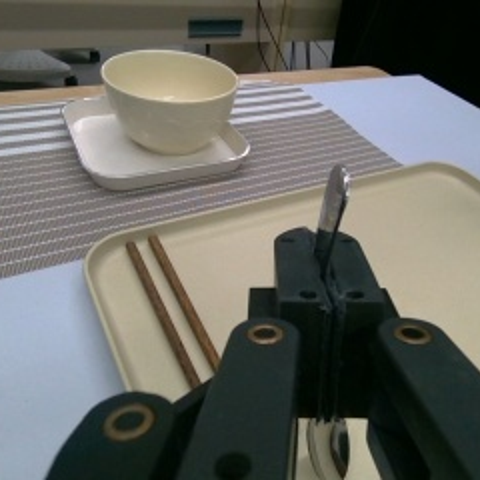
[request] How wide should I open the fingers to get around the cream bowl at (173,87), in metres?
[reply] Around 0.103 metres across.
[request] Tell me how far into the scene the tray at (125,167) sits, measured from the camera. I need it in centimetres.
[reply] 38.5 centimetres, roughly.
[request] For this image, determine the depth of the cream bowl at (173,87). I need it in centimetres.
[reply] About 44.1 centimetres from the camera.
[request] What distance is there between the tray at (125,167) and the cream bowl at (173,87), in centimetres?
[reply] Roughly 11.1 centimetres in a straight line.
